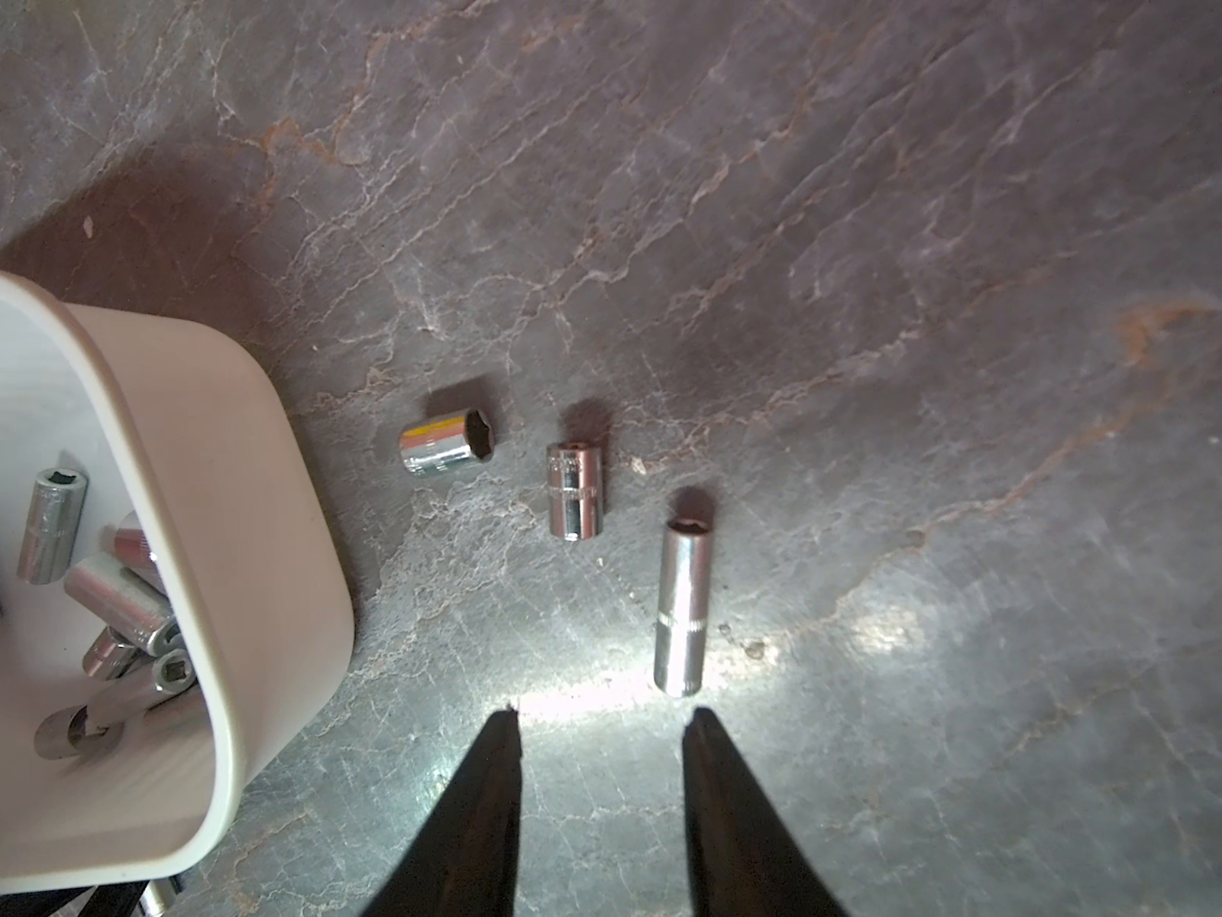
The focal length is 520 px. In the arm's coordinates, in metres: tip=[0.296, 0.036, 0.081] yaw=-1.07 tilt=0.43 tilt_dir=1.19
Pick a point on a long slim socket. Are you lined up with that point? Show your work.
Long slim socket: pixel (687, 533)
Spot straight below the gripper: (654, 602)
Error right in the image ≈ 0.009 m
Error up in the image ≈ 0.021 m
Image right, in the arm's axes = (cos(yaw), sin(yaw)) = (cos(-1.07), sin(-1.07)) = (0.480, -0.877)
Image up, in the arm's axes = (-sin(yaw), cos(yaw)) = (0.877, 0.480)
Move = error right · image right + error up · image up = 0.009 · (0.480, -0.877) + 0.021 · (0.877, 0.480) = (0.023, 0.002) m
Target = tip + move = (0.296, 0.036) + (0.023, 0.002) = (0.319, 0.038) m
Distance to move = √(0.023² + 0.002²) = 0.023 m
Lined up (within 0.02 m)? 0.023 ≥ 0.02, so no
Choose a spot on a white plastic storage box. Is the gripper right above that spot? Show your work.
White plastic storage box: pixel (15, 383)
Spot straight below the gripper: (654, 602)
Error right in the image ≈ -0.240 m
Error up in the image ≈ 0.058 m
Image right, in the arm's axes = (cos(yaw), sin(yaw)) = (cos(-1.07), sin(-1.07)) = (0.480, -0.877)
Image up, in the arm's axes = (-sin(yaw), cos(yaw)) = (0.877, 0.480)
Move = error right · image right + error up · image up = -0.240 · (0.480, -0.877) + 0.058 · (0.877, 0.480) = (-0.064, 0.238) m
Target = tip + move = (0.296, 0.036) + (-0.064, 0.238) = (0.232, 0.274) m
Distance to move = √((-0.064)² + 0.238²) = 0.246 m
Lined up (within 0.02 m)? 0.246 ≥ 0.02, so no
